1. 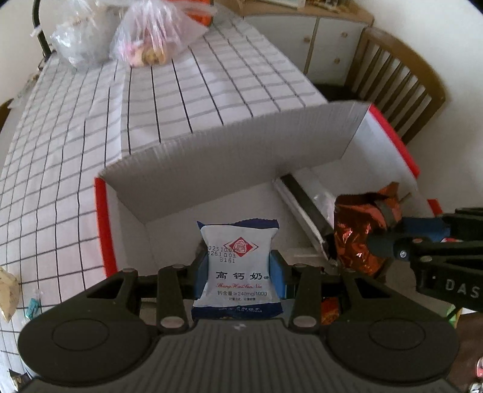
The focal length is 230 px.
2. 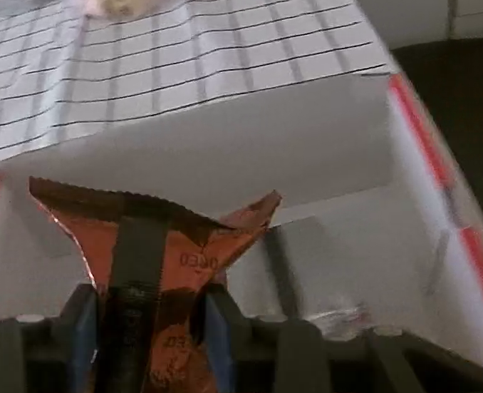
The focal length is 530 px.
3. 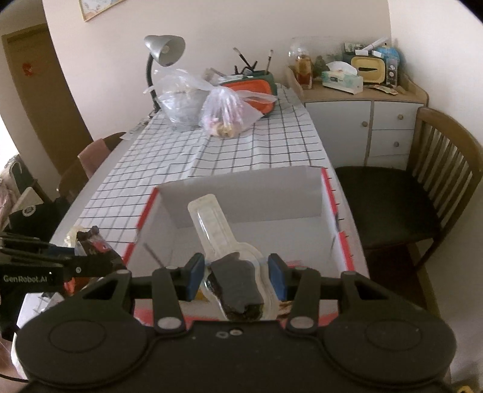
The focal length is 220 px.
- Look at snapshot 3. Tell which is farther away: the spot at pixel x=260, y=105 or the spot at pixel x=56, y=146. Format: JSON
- {"answer": "spot at pixel x=56, y=146"}
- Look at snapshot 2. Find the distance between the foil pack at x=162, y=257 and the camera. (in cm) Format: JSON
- {"answer_cm": 12.7}
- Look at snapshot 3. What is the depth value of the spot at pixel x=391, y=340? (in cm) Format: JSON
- {"answer_cm": 4.1}
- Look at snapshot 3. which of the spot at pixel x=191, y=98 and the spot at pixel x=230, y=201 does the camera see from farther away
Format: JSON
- {"answer": "spot at pixel x=191, y=98"}
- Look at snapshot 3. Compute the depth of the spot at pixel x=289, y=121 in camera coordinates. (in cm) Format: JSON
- {"answer_cm": 67.3}
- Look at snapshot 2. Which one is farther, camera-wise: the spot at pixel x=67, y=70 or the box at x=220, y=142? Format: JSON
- {"answer": "spot at pixel x=67, y=70"}
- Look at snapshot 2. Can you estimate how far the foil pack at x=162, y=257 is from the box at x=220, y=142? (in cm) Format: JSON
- {"answer_cm": 22.1}
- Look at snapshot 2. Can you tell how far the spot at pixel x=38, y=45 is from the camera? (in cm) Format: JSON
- {"answer_cm": 63.1}
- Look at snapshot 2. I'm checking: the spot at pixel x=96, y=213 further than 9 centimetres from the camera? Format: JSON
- {"answer": true}
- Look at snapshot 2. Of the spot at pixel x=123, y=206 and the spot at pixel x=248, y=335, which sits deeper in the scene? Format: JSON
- {"answer": "spot at pixel x=123, y=206"}
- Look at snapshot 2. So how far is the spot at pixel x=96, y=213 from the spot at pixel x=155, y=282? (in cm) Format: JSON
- {"answer_cm": 2.5}
